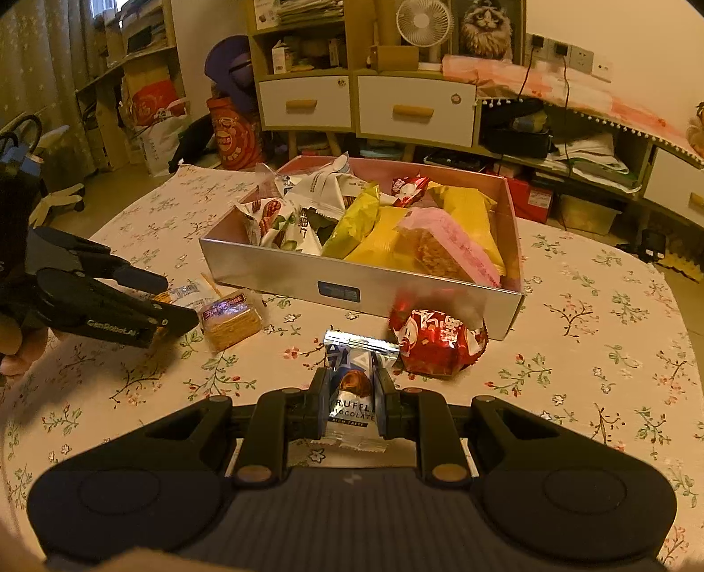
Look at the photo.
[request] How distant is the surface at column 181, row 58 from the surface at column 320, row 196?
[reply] about 1843 millimeters
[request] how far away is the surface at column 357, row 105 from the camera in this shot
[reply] about 951 millimeters
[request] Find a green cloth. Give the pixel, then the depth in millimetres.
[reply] not in this picture
